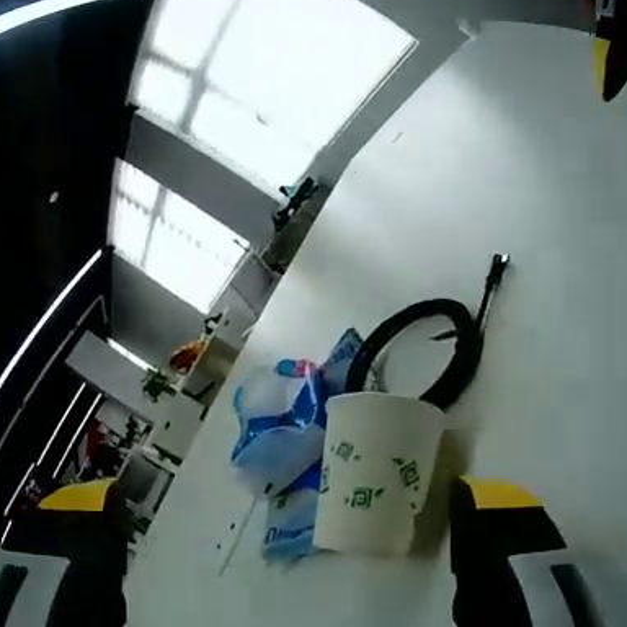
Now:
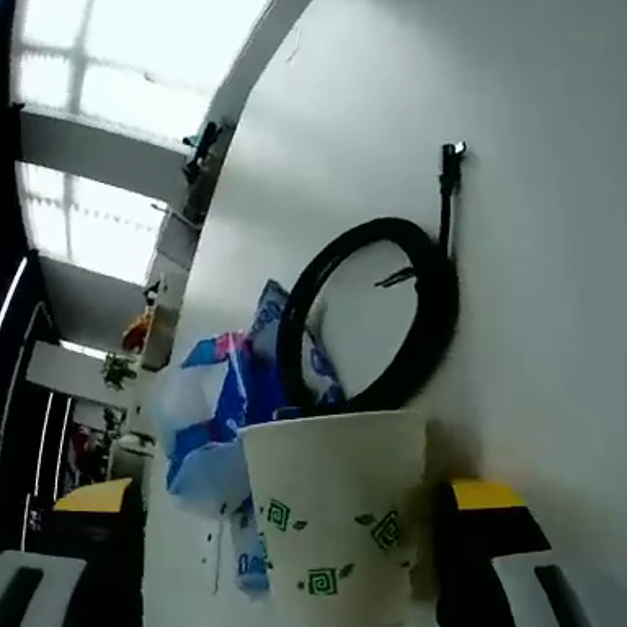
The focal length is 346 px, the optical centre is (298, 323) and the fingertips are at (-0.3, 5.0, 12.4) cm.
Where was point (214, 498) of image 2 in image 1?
[265, 476]
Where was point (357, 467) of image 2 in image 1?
[405, 430]
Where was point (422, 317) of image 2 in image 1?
[454, 364]
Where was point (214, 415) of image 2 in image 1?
[289, 411]
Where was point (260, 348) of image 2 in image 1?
[329, 377]
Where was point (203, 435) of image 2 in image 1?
[275, 423]
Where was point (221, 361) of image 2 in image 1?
[298, 377]
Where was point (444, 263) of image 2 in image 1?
[477, 334]
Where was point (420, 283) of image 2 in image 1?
[458, 343]
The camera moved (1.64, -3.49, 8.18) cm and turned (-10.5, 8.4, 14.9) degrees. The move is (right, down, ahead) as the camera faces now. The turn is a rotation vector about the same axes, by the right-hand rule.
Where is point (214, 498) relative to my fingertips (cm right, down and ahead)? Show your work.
Same point in image 1: (265, 476)
Lens distortion: too large to triangulate
Depth by eye: about 23.1 cm
Right of the camera: about -6.3 cm
Down from the camera: about 13.2 cm
From the fingertips = (right, down, depth) - fingertips = (-6.3, 13.2, 23.1) - (-0.3, 5.0, 12.4) = (-6.0, 8.2, 10.7) cm
Between the fingers? no
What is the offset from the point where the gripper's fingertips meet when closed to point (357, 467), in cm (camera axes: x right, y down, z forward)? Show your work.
Same point in image 1: (405, 430)
Lens distortion: small
Without the rotation = (405, 430) rotated by (10.5, -8.4, -14.9) degrees = (364, 339)
Disparity in y = 339 - 467 = -128 px
Pixels from centre = 339 - 323 = 16 px
Depth = (focal length * move down - pixels from centre * move ahead) / disparity = (346 * (-3.49) - 16 * 8.18) / (-128) = (-1207.54 - 130.88) / (-128) = -1338.42 / (-128) = 10.5 cm
Right of the camera: about 2.0 cm
Down from the camera: about 4.7 cm
From the fingertips = (right, down, depth) - fingertips = (2.0, 4.7, 10.5) - (-0.3, 5.0, 12.4) = (2.3, -0.3, -1.9) cm
Between the fingers? maybe
